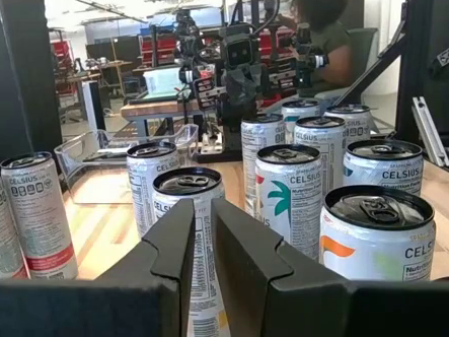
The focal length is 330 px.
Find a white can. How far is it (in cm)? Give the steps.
Position in the image: (28, 171)
Edges: (17, 223), (65, 213)
Apparent span = sqrt((65 - 17)^2 + (223 - 213)^2) = 49 px
Real span: about 5.3 cm
Depth = focal length * real span / apparent span = 330 * 5.3 / 49 = 35.7 cm
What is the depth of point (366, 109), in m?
0.420
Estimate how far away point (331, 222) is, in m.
0.180
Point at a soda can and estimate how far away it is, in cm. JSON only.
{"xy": [382, 162], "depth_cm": 24.8}
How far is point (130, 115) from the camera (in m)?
1.863
